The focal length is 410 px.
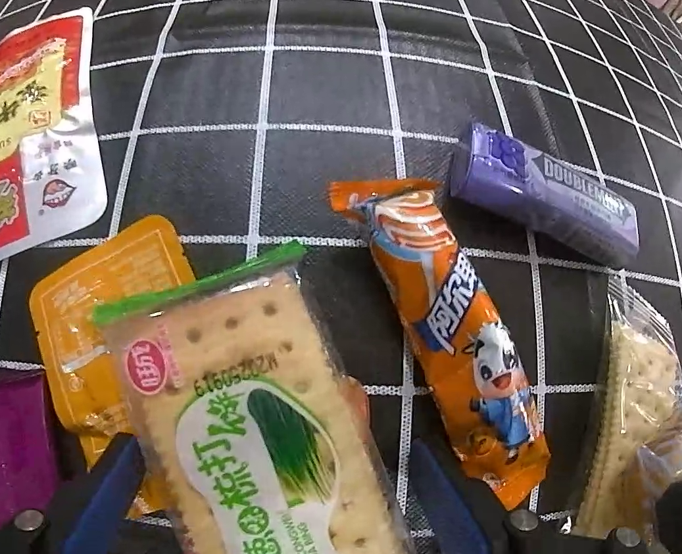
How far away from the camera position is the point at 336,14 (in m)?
0.15

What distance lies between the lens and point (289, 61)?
14.1 centimetres

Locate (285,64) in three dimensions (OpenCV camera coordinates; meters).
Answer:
(-0.018, -0.083, 0.140)

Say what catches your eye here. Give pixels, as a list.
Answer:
- purple pouch (2, 446)
- green-trimmed cracker pack (269, 453)
- purple gum pack (545, 192)
- red-and-yellow sachet (25, 142)
- yellow packet (71, 336)
- orange wrapper (460, 340)

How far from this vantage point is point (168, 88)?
13.3cm

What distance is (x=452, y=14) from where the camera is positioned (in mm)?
158

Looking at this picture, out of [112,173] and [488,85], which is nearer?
[112,173]

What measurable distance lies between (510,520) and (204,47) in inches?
7.32

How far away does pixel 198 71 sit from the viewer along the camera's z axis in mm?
136

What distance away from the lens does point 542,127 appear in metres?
0.15

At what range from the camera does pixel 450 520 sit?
83 millimetres

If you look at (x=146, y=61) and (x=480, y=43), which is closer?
(x=146, y=61)

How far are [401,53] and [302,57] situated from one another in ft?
0.13

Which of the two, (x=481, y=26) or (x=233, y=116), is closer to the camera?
(x=233, y=116)

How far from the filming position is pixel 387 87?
142mm

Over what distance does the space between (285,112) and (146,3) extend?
99 millimetres

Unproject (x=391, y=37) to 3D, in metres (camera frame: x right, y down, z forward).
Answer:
(0.025, -0.101, 0.149)

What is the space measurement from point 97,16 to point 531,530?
0.25 m
